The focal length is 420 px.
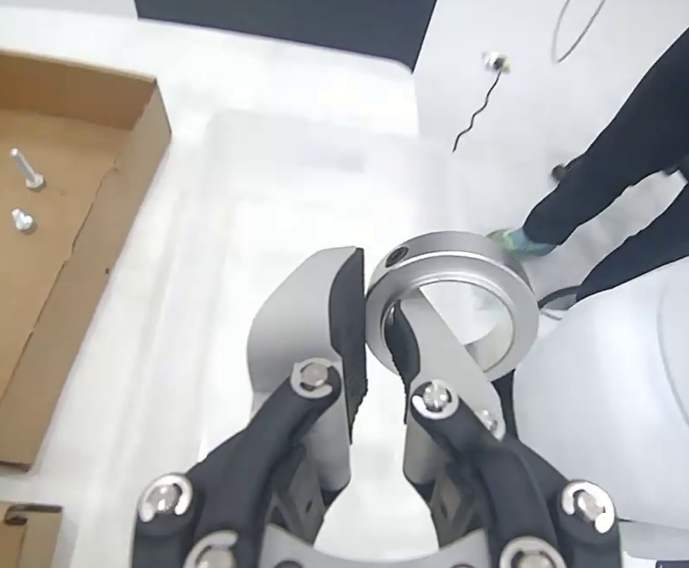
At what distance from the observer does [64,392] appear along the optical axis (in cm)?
31.0

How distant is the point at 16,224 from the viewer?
35.2cm

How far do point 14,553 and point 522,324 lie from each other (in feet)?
1.094

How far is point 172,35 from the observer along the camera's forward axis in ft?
1.657

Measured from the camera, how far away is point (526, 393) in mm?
390

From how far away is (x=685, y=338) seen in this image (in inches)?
9.80

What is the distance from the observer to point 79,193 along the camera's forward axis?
0.385 meters

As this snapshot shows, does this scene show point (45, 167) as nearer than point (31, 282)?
No

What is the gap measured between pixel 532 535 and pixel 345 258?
0.080 m

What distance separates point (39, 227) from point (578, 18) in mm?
2927

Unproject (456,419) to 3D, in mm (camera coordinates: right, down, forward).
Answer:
(22, 27, 82)

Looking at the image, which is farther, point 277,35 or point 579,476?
point 277,35

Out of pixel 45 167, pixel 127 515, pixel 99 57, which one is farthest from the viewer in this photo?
pixel 99 57

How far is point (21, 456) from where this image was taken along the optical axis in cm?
26.9

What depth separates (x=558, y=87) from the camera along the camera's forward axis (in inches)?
76.19

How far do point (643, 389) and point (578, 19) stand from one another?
2.821 m

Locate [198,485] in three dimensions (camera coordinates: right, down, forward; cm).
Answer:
(-2.6, 3.6, 7.6)

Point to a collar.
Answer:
[452,298]
